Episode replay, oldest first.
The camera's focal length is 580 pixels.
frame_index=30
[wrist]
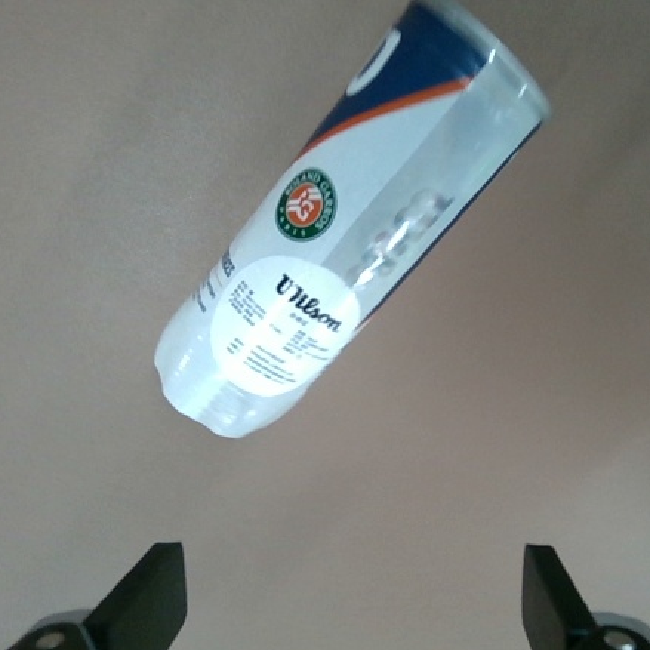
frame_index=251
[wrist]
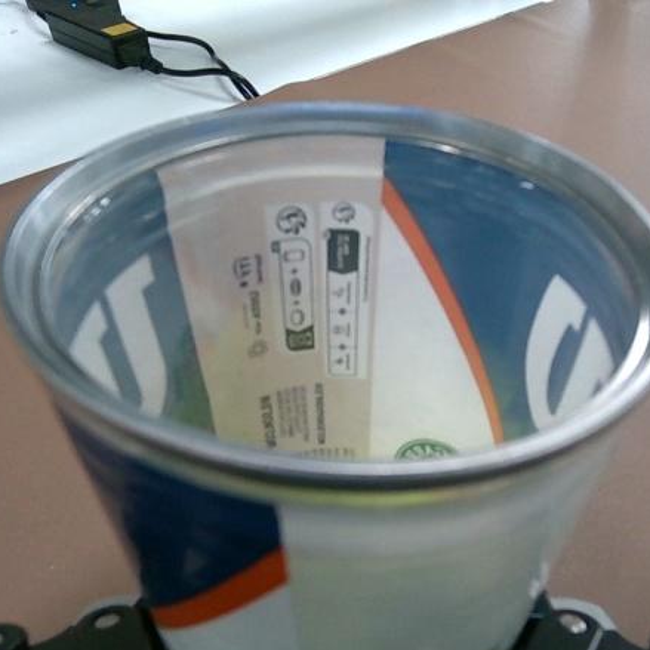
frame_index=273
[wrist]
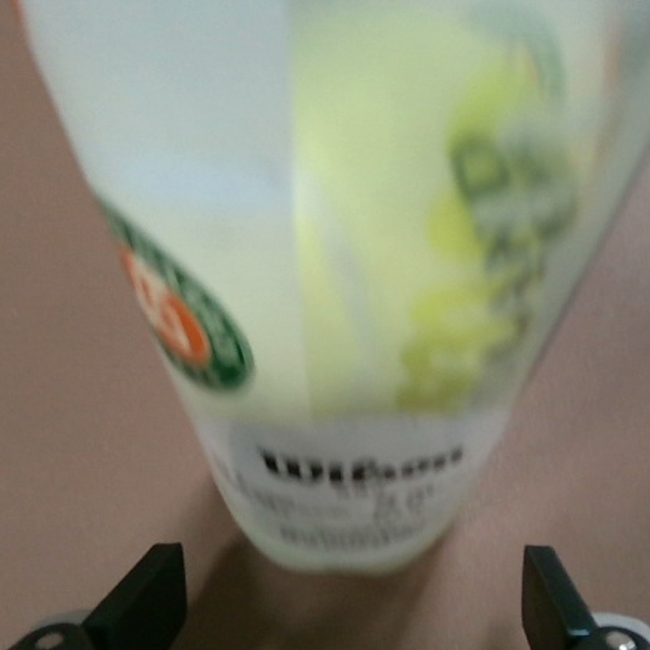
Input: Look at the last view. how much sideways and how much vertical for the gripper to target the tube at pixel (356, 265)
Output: right 0.6 centimeters, up 8.2 centimeters
